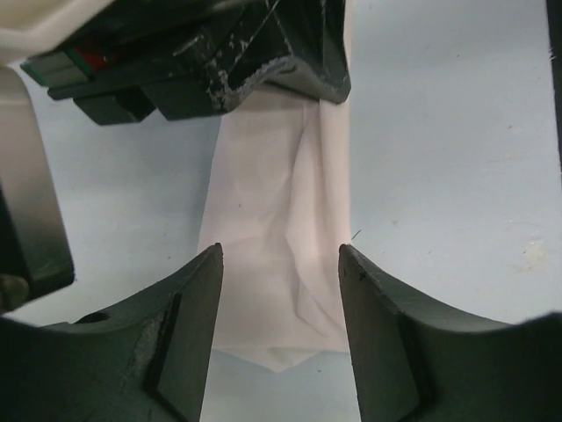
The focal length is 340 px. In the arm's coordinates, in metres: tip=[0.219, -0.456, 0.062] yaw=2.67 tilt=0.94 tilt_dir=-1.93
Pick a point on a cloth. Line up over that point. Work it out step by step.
Cloth: pixel (277, 204)
Spot straight below the gripper: (292, 249)
Gap right in the picture ≈ -0.008 m
Gap up in the picture ≈ 0.025 m
Picture right, in the arm's axes = (cos(yaw), sin(yaw)) = (cos(2.67), sin(2.67)) = (-0.891, 0.454)
Picture up, in the arm's axes = (-sin(yaw), cos(yaw)) = (-0.454, -0.891)
Move = gap right × picture right + gap up × picture up = -0.008 × (-0.891, 0.454) + 0.025 × (-0.454, -0.891) = (-0.004, -0.026) m
New position = tip + move = (0.219, -0.456) + (-0.004, -0.026) = (0.215, -0.482) m
Length of the move = √((-0.004)² + (-0.026)²) = 0.026 m
Already lined up (within 0.02 m)? 0.026 ≥ 0.02, so no
